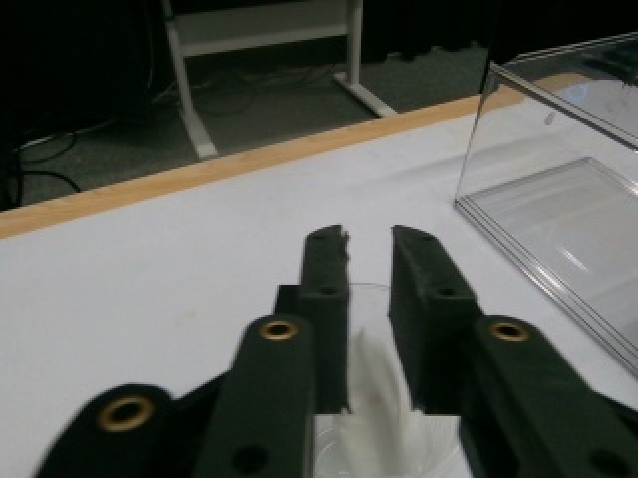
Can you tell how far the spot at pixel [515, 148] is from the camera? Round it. 26 centimetres
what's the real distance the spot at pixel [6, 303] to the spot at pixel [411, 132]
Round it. 35 centimetres
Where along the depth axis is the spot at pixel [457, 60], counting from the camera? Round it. 226 centimetres
